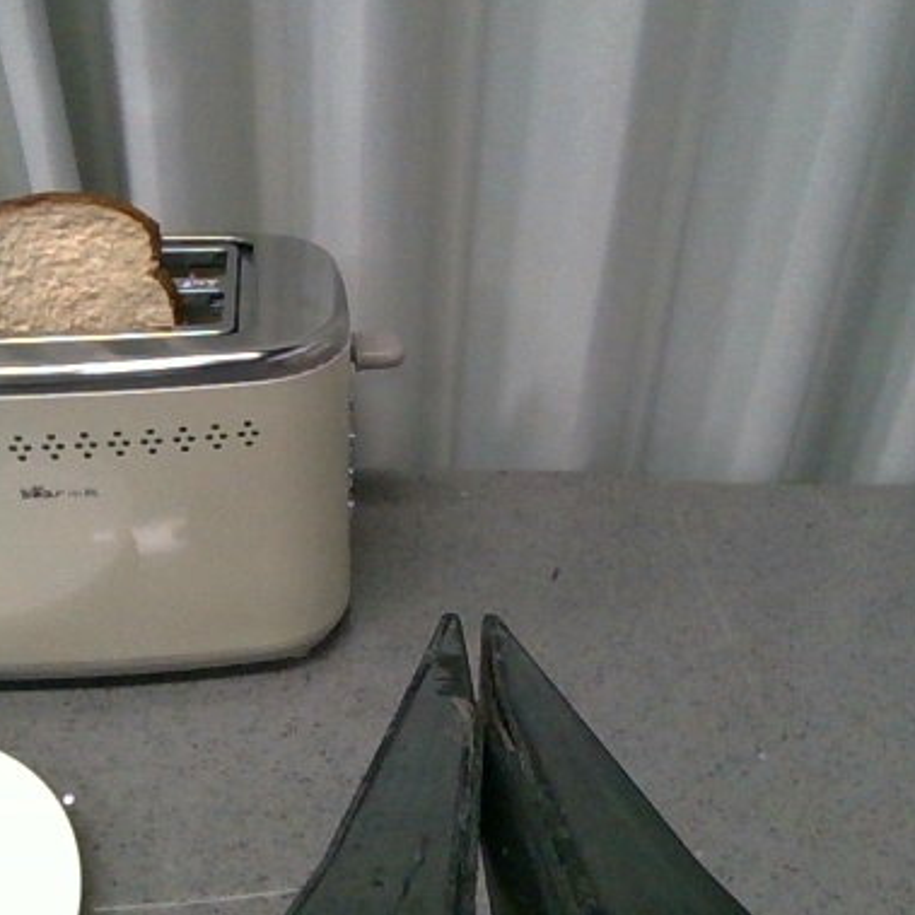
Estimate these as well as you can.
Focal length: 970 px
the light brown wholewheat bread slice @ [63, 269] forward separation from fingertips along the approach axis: 12.6 inches.
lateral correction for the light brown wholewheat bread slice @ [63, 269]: Left.
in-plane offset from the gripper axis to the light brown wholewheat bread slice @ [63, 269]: Left 5.5 inches, down 3.2 inches.
